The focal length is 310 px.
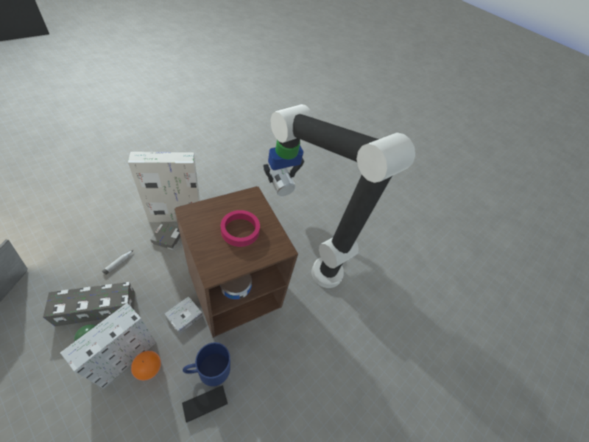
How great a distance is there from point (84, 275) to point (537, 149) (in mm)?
2441

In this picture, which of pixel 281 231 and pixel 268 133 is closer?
pixel 281 231

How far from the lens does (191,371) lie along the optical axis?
0.852 metres

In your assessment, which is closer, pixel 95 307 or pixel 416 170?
pixel 95 307

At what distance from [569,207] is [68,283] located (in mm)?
2243

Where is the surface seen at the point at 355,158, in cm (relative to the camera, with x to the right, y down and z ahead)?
(14.5, -14.7, 73.3)

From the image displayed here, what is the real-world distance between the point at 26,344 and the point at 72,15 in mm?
2191

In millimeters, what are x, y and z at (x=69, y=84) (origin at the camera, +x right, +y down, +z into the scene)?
(-1155, -701, 1594)

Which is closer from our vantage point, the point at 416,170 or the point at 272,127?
the point at 272,127

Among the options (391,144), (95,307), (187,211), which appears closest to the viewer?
(391,144)

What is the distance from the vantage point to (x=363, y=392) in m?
0.918

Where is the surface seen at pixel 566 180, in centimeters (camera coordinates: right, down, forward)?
(153.9, -23.1, 175.7)

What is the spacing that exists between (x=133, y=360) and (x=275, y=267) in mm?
451

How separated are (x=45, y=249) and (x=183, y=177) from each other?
0.527 m

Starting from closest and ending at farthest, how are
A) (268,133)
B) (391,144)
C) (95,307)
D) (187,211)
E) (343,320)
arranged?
(391,144)
(187,211)
(95,307)
(343,320)
(268,133)

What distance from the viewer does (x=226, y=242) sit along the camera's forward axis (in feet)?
2.500

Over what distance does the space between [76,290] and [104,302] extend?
9.2 centimetres

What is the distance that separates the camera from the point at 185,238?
75.1 centimetres

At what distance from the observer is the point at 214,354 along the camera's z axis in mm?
914

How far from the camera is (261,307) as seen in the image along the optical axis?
3.343ft

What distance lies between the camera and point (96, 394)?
815mm

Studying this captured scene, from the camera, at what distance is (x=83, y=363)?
2.244 feet

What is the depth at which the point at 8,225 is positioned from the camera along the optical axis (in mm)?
1067
